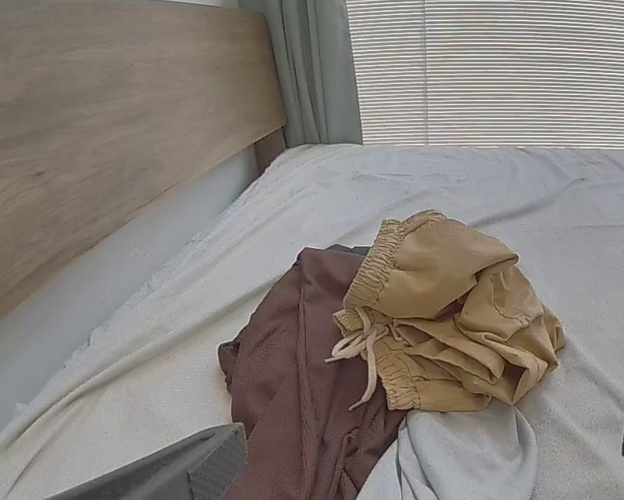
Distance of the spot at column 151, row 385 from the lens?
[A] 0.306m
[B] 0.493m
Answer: B
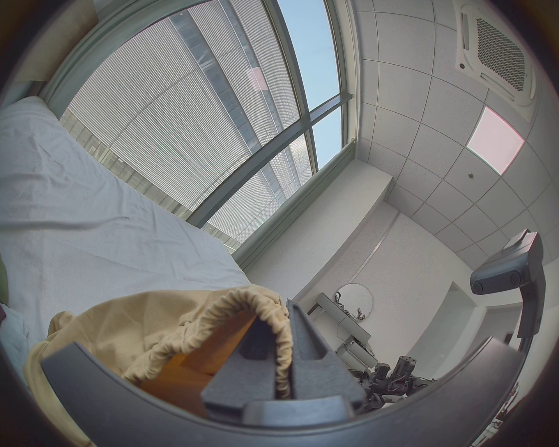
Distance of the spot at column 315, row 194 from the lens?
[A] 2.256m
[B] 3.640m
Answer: A
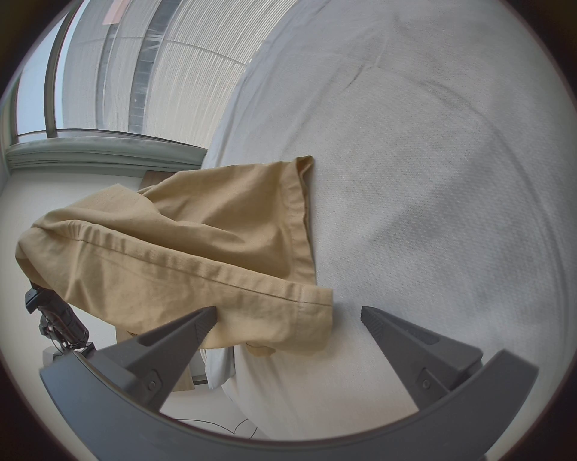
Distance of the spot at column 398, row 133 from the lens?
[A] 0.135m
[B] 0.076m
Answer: B
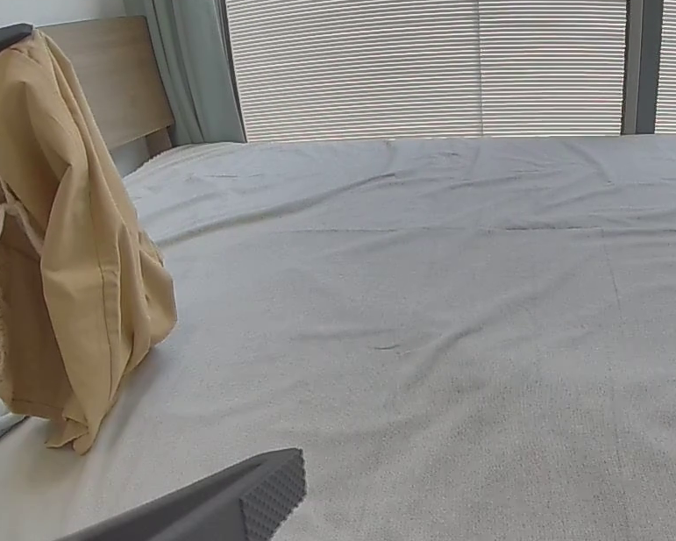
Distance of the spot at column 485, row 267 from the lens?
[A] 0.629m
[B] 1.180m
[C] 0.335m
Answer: A
